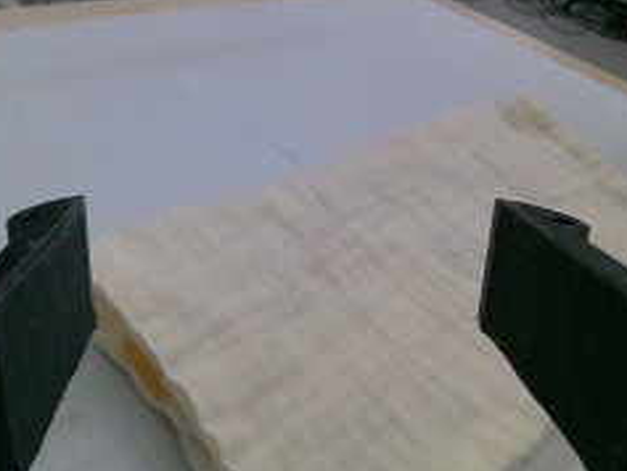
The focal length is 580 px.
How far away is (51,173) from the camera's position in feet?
0.759

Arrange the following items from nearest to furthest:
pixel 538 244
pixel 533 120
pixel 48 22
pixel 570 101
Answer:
pixel 538 244 → pixel 48 22 → pixel 533 120 → pixel 570 101

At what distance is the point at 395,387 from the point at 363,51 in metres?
0.289

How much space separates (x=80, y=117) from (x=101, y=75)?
4.7cm

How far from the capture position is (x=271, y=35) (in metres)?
0.401

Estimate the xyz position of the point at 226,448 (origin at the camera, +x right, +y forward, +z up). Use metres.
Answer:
(-0.025, 0.166, -0.061)

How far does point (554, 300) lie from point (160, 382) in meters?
0.112

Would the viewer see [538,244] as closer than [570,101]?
Yes

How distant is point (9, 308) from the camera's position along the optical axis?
66mm

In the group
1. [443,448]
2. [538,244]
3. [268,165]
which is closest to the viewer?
[538,244]

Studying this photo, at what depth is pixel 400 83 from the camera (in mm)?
394

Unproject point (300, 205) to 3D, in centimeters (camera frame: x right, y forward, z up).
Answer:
(-0.7, 26.1, 1.4)

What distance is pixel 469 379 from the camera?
0.213 meters

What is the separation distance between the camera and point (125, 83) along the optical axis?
303mm

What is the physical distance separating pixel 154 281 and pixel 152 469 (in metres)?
0.069

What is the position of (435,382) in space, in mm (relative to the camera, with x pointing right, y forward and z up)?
(41, 208, -50)

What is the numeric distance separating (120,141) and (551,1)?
3.709m

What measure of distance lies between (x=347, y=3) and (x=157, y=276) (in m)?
0.371

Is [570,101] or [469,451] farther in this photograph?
[570,101]

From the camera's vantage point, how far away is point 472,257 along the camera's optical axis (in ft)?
0.877

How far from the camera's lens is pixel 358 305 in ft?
0.737

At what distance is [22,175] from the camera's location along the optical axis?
8.88 inches

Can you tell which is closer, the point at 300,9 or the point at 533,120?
the point at 533,120
